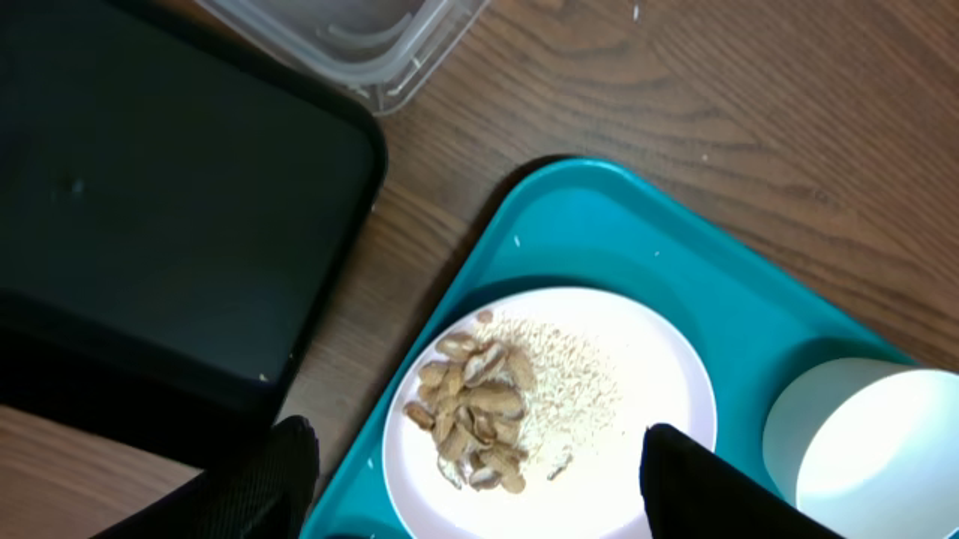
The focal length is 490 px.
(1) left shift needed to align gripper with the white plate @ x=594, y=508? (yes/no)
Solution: no
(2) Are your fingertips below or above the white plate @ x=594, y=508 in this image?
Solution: above
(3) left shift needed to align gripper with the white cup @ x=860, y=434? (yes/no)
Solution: no
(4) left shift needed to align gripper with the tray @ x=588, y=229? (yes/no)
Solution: no
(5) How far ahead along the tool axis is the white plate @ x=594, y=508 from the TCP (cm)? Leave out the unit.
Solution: 13.1
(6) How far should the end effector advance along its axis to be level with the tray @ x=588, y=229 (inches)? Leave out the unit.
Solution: 6.8
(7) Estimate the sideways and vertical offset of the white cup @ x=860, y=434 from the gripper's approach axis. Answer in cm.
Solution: right 24.1, down 15.5
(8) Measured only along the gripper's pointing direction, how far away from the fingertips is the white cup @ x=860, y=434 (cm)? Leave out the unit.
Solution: 15.8
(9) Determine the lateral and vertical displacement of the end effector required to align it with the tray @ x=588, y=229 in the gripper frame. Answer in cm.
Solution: right 5.8, down 2.3
